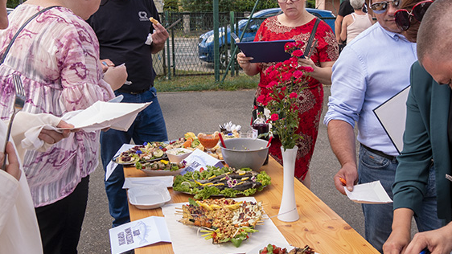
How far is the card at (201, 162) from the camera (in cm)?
219.1
